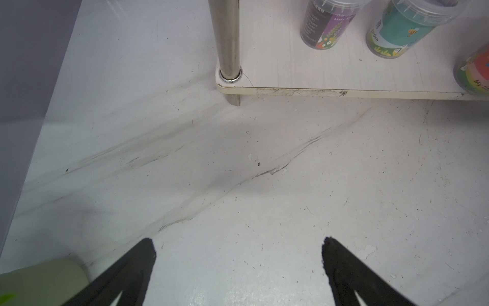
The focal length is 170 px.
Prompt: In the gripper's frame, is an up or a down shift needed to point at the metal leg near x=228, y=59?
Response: Up.

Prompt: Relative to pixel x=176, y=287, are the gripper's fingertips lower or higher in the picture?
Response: Higher.

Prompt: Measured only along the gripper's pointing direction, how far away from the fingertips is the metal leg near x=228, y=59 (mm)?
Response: 149 millimeters.

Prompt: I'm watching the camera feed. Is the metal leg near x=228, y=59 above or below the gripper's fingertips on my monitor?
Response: Above.

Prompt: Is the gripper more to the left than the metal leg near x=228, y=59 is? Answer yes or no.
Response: No.

